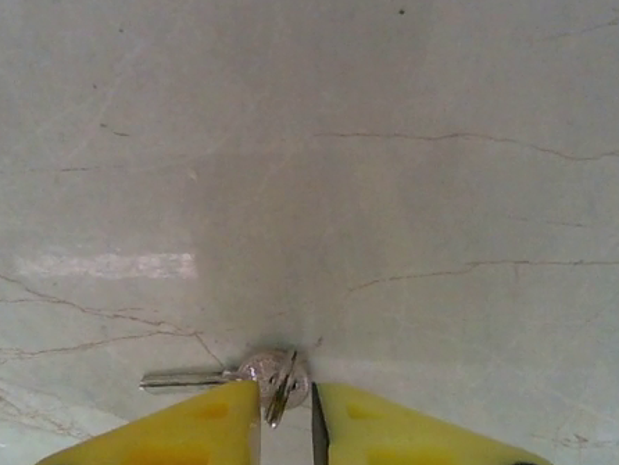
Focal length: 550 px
Depth of point [523, 347] from the viewer?
10 centimeters

Find which of point [236, 29] and the key @ [268, 371] lies farther from the camera.
The key @ [268, 371]

Estimate the camera's range to point [369, 244].
10 centimeters

does point [578, 286] exceed 25 centimeters in distance from the camera
Nope

What's the spatial distance between point [405, 45] and the key @ [268, 371]?
7 centimeters

From the camera, how far is point [405, 45]?
8 centimeters

